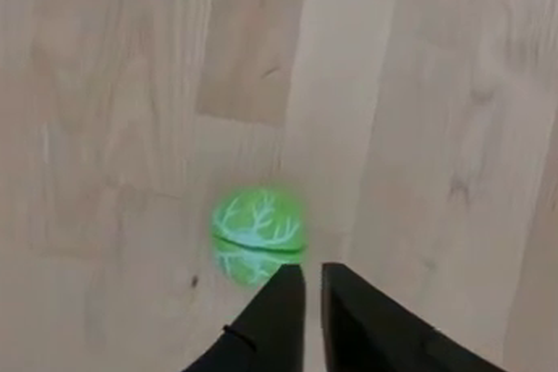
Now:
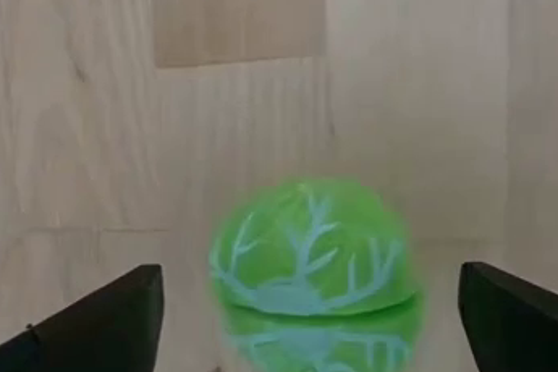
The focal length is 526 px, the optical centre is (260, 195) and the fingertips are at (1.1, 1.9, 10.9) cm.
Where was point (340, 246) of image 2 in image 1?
[274, 218]
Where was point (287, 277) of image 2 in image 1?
[249, 228]
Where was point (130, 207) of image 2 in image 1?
[166, 183]
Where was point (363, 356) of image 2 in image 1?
[275, 269]
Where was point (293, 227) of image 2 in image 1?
[255, 207]
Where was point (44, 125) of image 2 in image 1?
[126, 130]
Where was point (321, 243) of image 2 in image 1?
[266, 216]
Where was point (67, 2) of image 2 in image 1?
[154, 68]
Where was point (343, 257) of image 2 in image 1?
[275, 224]
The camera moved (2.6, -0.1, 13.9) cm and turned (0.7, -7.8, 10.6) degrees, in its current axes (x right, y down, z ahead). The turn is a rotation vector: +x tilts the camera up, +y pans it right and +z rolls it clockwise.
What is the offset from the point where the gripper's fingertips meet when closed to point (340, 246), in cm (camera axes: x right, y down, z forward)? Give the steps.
Match in image 1: (274, 218)
Lens distortion: small
With the camera's turn undone = (274, 218) rotated by (-0.7, 7.8, -10.6) degrees = (351, 215)
Parallax in y = 215 − 246 = -31 px
Pixels from centre = 215 − 195 = 20 px
Depth = (focal length × move down − pixels from centre × move ahead) / parallax = (526 × (-0.1) − 20 × 13.9) / (-31) = (-52.6 − 278) / (-31) = -330.6 / (-31) = 10.7 cm
Right of the camera = (x − centre x) × depth / focal length = (340 − 260) × 10.7 / 526 = 1.6 cm
Down from the camera = (y − centre y) × depth / focal length = (246 − 195) × 10.7 / 526 = 1.0 cm
Offset = (right, down, depth) − fingertips = (1.6, 1.0, 10.7) − (1.1, 1.9, 10.9) = (0.5, -0.9, -0.2) cm
Between the fingers? yes
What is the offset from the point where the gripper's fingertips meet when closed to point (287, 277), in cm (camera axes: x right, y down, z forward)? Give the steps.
Match in image 1: (249, 228)
Lens distortion: small
With the camera's turn undone = (249, 228) rotated by (-0.7, 7.8, -10.6) degrees = (327, 230)
Parallax in y = 230 − 277 = -47 px
Pixels from centre = 230 − 195 = 35 px
Depth = (focal length × move down − pixels from centre × move ahead) / parallax = (526 × (-0.1) − 35 × 13.9) / (-47) = (-52.6 − 486.5) / (-47) = -539.1 / (-47) = 11.5 cm
Right of the camera = (x − centre x) × depth / focal length = (287 − 260) × 11.5 / 526 = 0.6 cm
Down from the camera = (y − centre y) × depth / focal length = (277 − 195) × 11.5 / 526 = 1.8 cm
Offset = (right, down, depth) − fingertips = (0.6, 1.8, 11.5) − (1.1, 1.9, 10.9) = (-0.5, -0.1, 0.6) cm
Between the fingers? maybe
